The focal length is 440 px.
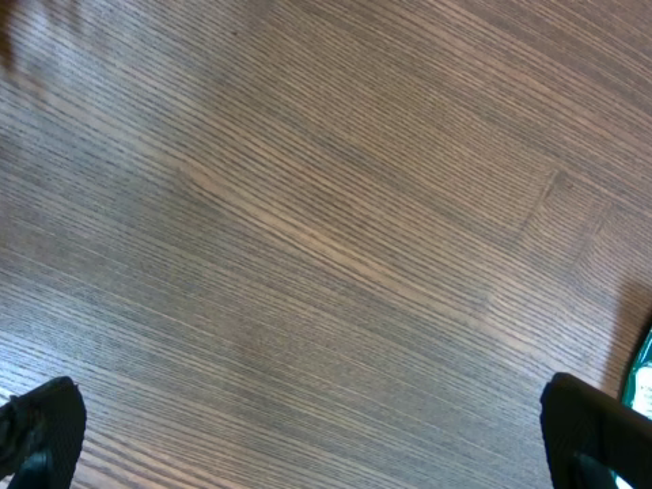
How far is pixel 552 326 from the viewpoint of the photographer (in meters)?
0.24

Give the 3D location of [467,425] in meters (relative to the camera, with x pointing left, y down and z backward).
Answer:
(-0.076, 0.097, -0.237)

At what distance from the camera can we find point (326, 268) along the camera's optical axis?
21.6cm

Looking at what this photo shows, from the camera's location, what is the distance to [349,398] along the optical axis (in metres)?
0.23

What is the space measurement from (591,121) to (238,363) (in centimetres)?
21.9

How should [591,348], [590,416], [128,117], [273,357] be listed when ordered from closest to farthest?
[590,416] < [128,117] < [273,357] < [591,348]

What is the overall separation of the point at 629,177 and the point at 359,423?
0.19 metres

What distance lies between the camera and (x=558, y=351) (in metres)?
0.24

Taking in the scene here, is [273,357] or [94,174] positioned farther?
[273,357]

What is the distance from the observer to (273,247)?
0.694 ft

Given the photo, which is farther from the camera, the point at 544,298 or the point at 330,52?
the point at 544,298

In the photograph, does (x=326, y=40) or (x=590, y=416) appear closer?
(x=590, y=416)

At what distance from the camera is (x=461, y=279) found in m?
0.23

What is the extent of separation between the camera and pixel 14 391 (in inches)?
7.86

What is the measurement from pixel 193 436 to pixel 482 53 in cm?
23.7

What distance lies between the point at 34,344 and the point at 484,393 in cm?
22.5

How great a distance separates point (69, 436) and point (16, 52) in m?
0.18

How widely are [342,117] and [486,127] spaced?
74 millimetres

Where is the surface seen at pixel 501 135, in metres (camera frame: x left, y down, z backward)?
(-0.089, -0.055, -0.224)

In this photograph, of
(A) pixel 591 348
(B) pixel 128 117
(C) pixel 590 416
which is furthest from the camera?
(A) pixel 591 348

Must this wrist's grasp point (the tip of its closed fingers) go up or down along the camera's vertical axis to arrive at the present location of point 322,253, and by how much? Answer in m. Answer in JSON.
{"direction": "up", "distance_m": 0.030}

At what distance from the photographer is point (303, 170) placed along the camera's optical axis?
0.21 metres

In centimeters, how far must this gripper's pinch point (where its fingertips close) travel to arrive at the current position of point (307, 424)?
14.0

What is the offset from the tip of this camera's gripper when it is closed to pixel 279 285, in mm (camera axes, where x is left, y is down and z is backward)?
(19, -14, -119)

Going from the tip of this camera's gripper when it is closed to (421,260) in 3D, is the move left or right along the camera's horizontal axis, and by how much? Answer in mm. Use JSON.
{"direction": "right", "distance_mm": 52}

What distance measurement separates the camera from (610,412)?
7.8 cm

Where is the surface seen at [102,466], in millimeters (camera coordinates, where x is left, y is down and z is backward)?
(109, 108, -210)
